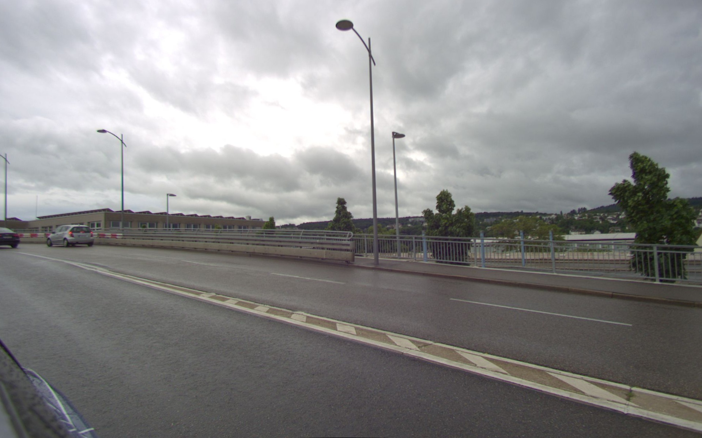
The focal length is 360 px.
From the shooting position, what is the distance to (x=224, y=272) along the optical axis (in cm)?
1200

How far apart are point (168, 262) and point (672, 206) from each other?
1760cm

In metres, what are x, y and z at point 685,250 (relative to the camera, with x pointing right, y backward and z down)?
(8.76, -9.40, 0.84)

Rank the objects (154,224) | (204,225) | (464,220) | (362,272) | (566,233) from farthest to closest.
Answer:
(204,225) → (154,224) → (566,233) → (464,220) → (362,272)

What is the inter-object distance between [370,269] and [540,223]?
2208 inches

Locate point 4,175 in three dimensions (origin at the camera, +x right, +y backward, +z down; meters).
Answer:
(-33.25, -35.57, -4.01)

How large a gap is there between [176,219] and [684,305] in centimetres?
7697

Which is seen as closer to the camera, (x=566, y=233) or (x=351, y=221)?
(x=351, y=221)

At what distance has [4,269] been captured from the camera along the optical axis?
510 inches

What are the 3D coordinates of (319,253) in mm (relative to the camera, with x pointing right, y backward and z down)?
(-1061, -14954, 1425)

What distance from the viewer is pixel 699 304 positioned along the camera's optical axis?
24.9 ft

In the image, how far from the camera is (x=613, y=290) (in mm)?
8654

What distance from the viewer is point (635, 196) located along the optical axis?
10.6 metres

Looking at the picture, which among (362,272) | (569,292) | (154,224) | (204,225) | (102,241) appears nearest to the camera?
(569,292)

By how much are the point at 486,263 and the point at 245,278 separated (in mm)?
8104

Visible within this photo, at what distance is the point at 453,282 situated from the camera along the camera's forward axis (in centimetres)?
1027

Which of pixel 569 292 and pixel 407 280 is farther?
pixel 407 280

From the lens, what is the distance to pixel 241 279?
10.4 metres

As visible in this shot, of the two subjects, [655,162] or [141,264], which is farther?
[141,264]

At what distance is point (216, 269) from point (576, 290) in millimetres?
11070

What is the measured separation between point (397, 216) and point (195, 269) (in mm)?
8943

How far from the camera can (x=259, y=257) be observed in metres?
17.4

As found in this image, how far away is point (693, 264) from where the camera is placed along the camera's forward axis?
919 cm
